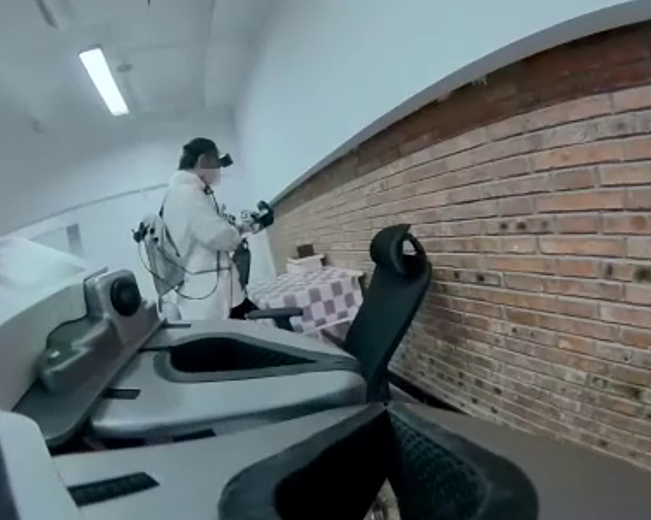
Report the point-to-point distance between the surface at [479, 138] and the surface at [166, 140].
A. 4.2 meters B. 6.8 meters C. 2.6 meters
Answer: A
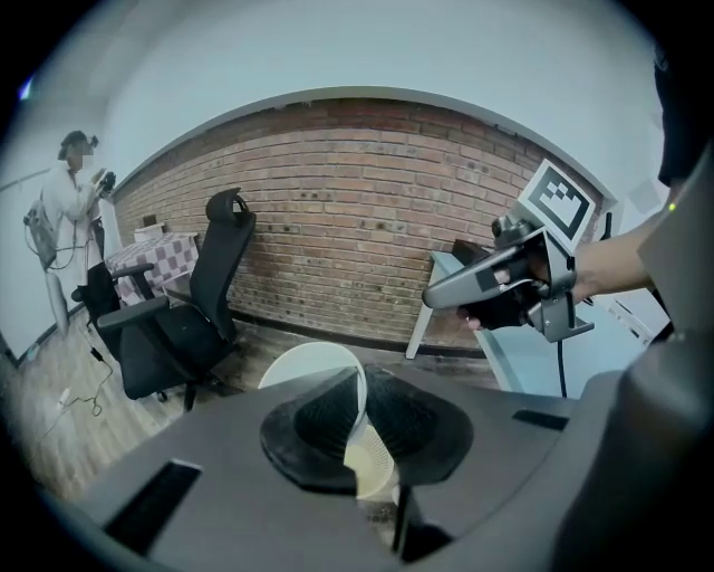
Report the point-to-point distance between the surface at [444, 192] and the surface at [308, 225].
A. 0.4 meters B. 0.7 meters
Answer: B
